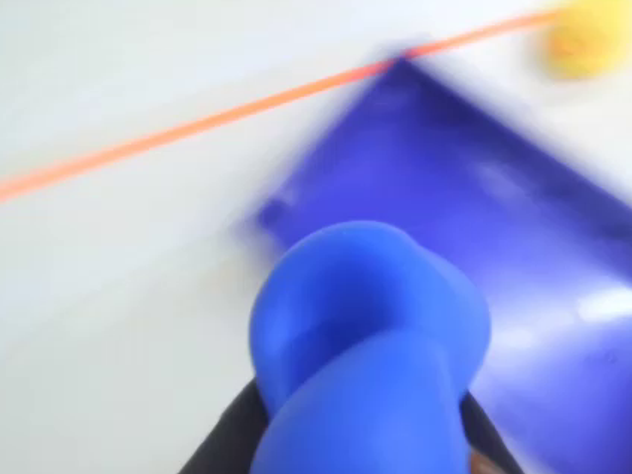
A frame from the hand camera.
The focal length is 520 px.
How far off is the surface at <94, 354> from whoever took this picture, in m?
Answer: 0.274 m.
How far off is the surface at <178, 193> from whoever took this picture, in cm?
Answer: 30.8 cm.
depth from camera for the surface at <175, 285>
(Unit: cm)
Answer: 28.7 cm.
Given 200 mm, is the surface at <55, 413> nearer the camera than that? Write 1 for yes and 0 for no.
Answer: 0
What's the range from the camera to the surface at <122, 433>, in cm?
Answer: 25.8 cm.
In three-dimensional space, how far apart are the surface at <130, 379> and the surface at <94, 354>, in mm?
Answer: 25 mm.
